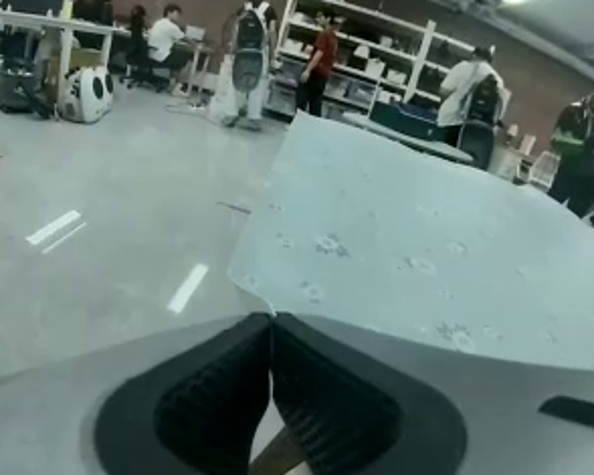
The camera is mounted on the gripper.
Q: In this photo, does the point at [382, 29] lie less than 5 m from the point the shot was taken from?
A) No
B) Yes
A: B) Yes
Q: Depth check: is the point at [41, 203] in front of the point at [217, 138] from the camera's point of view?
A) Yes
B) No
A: A) Yes
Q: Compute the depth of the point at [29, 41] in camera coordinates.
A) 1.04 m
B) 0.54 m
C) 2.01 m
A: C) 2.01 m
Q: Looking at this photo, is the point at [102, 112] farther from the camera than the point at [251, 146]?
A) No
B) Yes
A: A) No
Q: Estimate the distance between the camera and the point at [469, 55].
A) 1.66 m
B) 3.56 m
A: B) 3.56 m
